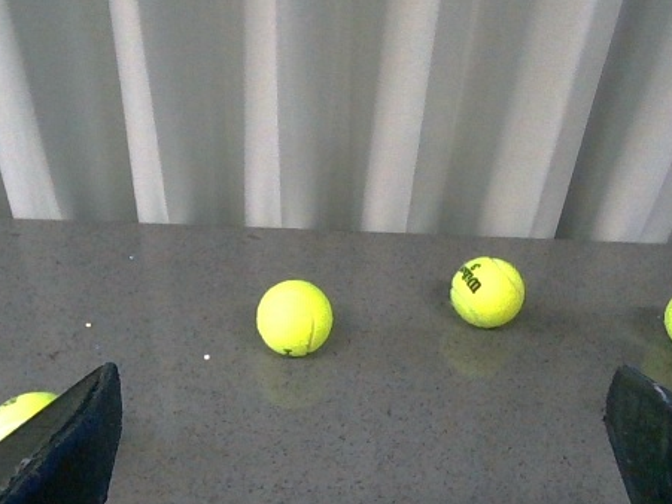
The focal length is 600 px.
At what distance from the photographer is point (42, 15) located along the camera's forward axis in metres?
0.618

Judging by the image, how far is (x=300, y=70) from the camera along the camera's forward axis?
25.47 inches

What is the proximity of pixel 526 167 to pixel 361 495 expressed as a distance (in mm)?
458

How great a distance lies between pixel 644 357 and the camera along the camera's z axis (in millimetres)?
575

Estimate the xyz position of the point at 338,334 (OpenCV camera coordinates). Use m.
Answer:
(0.002, 0.079, 0.567)

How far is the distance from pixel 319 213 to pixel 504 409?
0.353 metres

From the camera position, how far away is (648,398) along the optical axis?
0.301 feet

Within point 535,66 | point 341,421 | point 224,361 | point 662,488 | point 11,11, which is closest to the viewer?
point 662,488

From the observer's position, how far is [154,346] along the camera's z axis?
0.529m

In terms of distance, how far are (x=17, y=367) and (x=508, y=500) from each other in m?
0.408

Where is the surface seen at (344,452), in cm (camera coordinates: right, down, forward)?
(0.6, 15.0, 44.2)

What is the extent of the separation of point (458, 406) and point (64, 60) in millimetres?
554

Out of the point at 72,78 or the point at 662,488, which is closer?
the point at 662,488

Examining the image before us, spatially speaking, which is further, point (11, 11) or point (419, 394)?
point (11, 11)

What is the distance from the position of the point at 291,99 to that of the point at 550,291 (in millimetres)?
356

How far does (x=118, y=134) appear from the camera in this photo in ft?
2.295

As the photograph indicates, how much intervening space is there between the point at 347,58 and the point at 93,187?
0.356m

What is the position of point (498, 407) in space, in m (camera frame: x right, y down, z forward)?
(0.135, 0.130, 0.499)

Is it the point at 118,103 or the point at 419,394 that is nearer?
the point at 419,394

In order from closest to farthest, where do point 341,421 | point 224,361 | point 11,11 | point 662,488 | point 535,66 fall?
point 662,488 → point 341,421 → point 224,361 → point 11,11 → point 535,66

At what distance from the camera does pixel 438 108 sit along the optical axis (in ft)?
2.229

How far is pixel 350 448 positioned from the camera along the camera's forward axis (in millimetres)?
446

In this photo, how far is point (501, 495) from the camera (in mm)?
420
